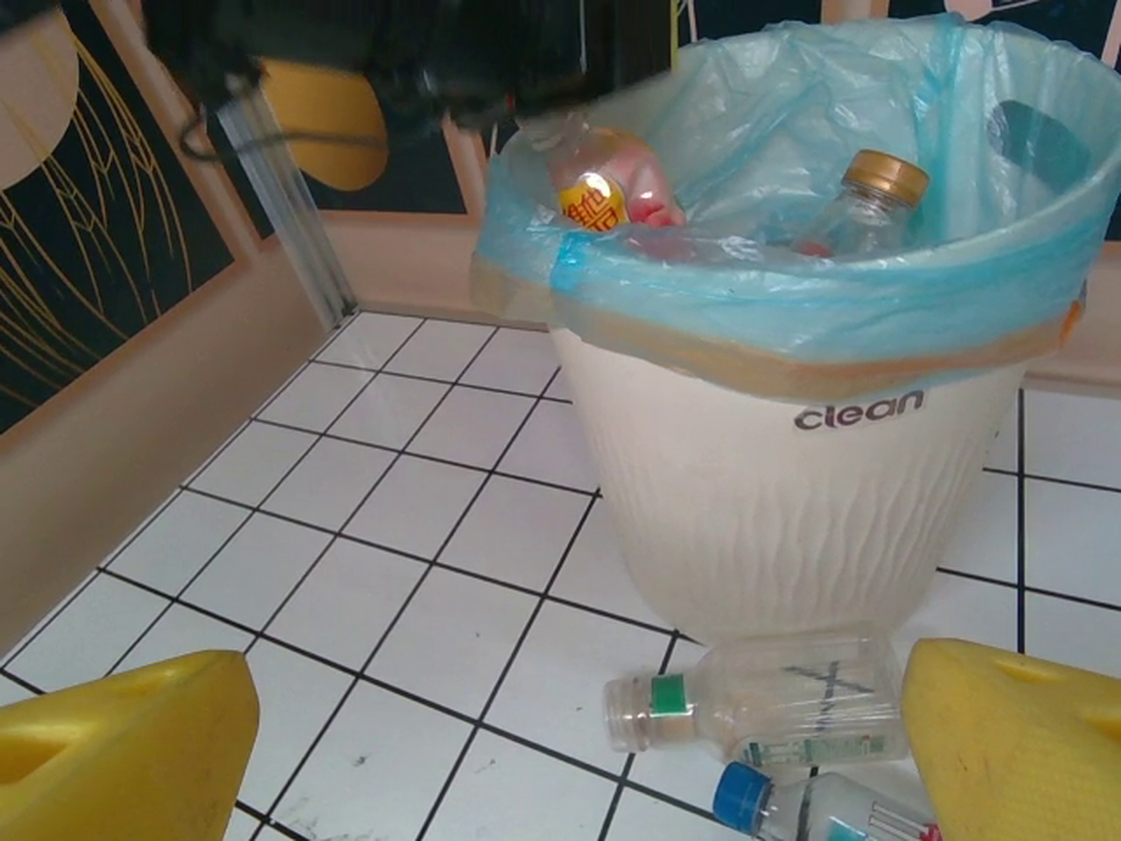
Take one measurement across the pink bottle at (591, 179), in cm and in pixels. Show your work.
Physical size ≈ 5.2 cm
Edge pixels: (556, 196), (653, 151)
Apparent size = √((653 − 556)² + (196 − 151)²) = 107 px
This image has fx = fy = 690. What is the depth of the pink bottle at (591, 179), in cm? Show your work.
Depth = focal length × physical size / apparent size = 690 × 5.2 / 107 = 33.5 cm
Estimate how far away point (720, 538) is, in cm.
34.8
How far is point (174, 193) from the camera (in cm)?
70.4
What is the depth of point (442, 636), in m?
0.497
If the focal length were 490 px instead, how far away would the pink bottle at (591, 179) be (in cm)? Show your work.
Depth = focal length × physical size / apparent size = 490 × 5.2 / 107 = 23.8 cm
